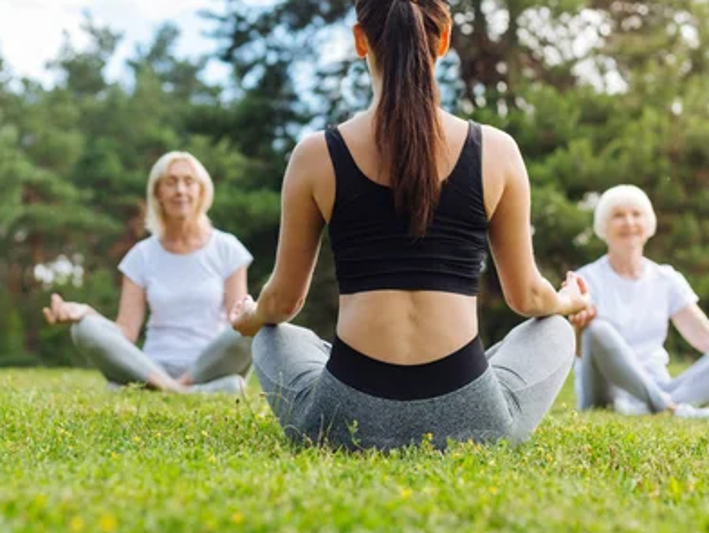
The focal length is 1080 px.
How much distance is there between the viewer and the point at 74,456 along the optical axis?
3.85 m

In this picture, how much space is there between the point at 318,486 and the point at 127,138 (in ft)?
103

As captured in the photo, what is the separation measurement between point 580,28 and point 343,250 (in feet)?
52.3

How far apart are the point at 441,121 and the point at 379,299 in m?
0.65

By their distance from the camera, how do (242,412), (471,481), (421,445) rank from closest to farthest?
(471,481), (421,445), (242,412)

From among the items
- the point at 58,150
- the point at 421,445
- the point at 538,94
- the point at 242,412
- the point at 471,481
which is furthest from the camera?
the point at 58,150

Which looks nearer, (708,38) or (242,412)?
(242,412)

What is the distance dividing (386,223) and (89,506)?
4.83ft

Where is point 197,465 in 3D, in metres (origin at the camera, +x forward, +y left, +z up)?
(3.58, 0.52, -0.66)

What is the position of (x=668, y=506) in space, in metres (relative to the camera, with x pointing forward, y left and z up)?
(3.13, -0.90, -0.69)

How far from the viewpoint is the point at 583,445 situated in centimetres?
447

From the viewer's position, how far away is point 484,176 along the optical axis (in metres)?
3.77

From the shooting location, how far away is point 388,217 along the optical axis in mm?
3716

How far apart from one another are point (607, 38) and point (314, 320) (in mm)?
7107

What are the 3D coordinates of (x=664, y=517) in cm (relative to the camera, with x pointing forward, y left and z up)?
(298, -85, -68)

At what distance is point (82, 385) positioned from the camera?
857 cm

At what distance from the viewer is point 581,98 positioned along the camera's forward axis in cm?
1762

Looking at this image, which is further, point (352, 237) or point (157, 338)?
point (157, 338)

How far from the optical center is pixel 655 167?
16.9 m

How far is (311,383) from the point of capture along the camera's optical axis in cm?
422

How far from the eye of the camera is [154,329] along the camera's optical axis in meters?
7.95

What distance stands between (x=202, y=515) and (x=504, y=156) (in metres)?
1.77

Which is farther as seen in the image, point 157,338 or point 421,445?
point 157,338
